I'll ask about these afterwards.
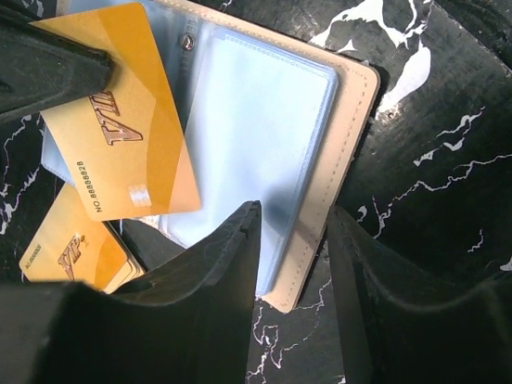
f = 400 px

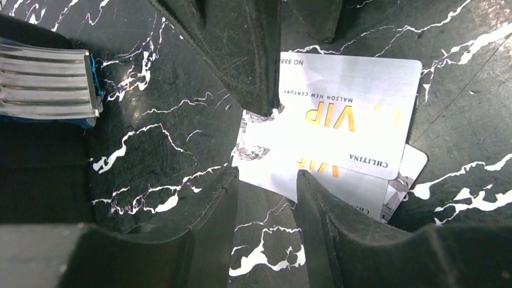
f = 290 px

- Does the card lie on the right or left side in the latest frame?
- Right.
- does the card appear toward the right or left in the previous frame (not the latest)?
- Left.
